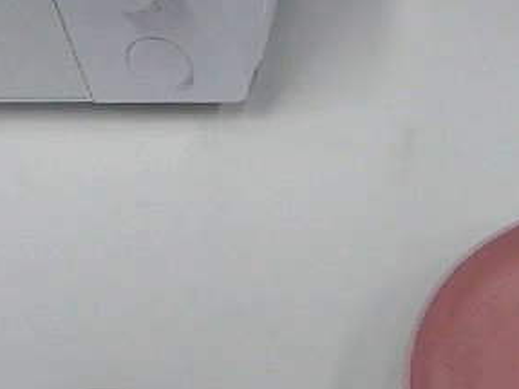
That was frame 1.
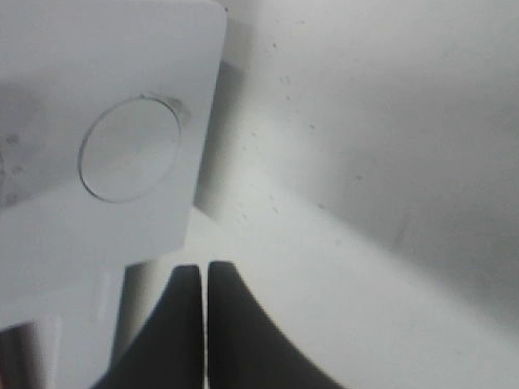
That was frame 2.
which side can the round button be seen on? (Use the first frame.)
left
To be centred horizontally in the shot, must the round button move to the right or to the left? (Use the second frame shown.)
right
